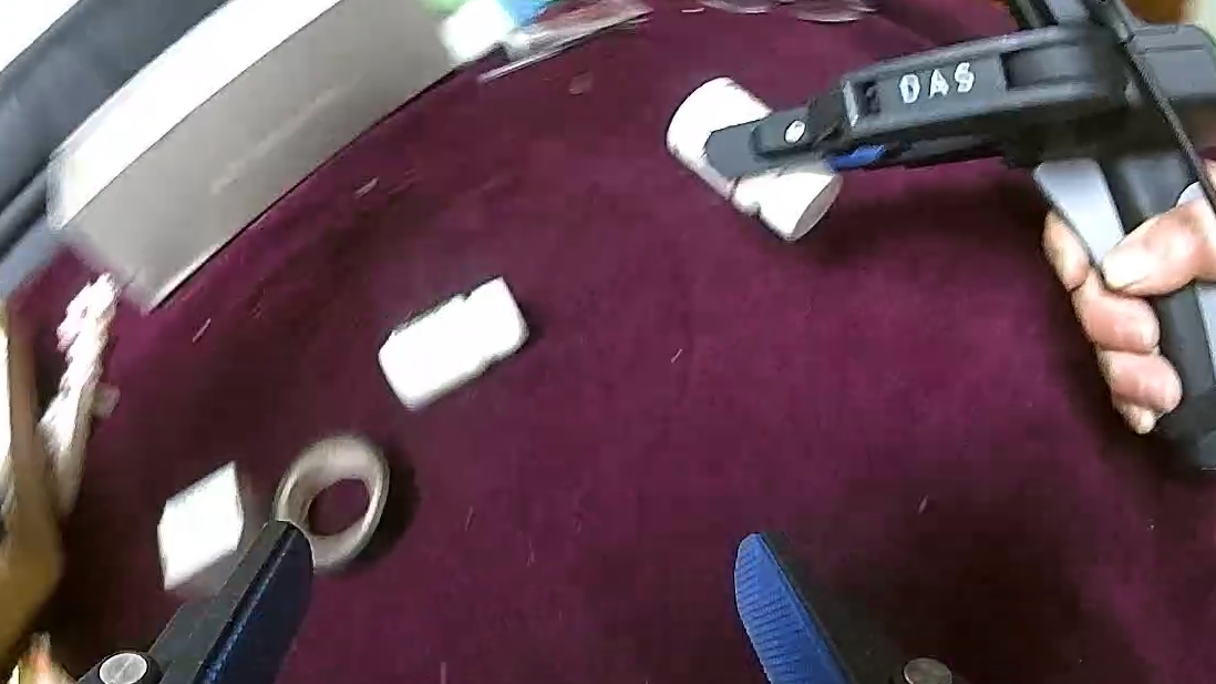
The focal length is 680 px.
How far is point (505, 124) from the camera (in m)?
0.421
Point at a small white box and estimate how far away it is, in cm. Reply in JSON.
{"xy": [204, 532], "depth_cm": 27.3}
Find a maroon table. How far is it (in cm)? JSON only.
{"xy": [752, 477], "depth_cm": 24.9}
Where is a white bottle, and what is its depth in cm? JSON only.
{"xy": [795, 198], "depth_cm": 21.8}
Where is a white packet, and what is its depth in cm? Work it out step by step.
Location: (453, 344)
Edges: (386, 381), (520, 306)
Apparent size = √((520 − 386)² + (381 − 306)²) = 154 px
Physical size ≈ 6.9 cm
Depth = focal length × physical size ÷ apparent size = 680 × 6.9 ÷ 154 = 30.5 cm
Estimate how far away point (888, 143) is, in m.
0.162
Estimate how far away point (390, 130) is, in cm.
45.6
